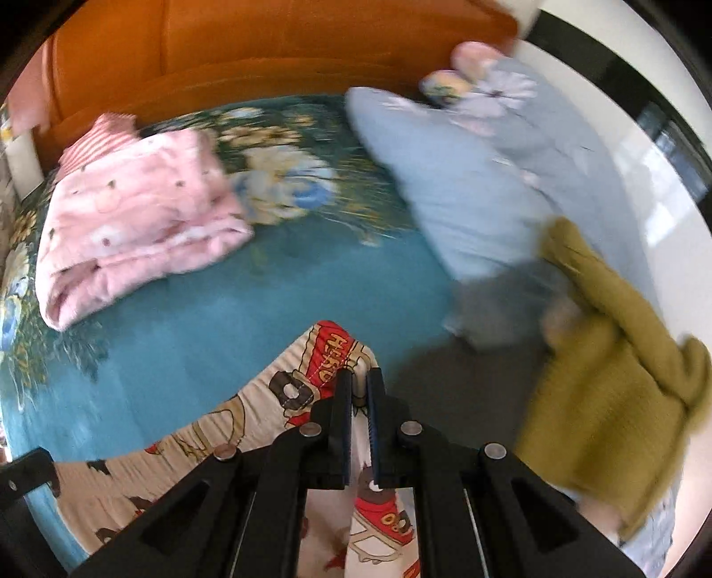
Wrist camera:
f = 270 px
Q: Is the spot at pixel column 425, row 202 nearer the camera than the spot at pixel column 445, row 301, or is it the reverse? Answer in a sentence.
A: The spot at pixel column 445, row 301 is closest.
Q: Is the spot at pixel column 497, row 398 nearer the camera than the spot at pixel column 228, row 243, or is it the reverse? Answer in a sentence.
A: The spot at pixel column 497, row 398 is closest.
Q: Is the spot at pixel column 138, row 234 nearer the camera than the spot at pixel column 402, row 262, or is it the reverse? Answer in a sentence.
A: The spot at pixel column 138, row 234 is closest.
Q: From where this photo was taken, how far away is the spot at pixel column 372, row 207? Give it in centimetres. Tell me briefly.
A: 41.4 cm, roughly.
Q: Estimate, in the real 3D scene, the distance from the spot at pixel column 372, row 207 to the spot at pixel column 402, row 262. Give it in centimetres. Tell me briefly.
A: Just about 11.2 cm.
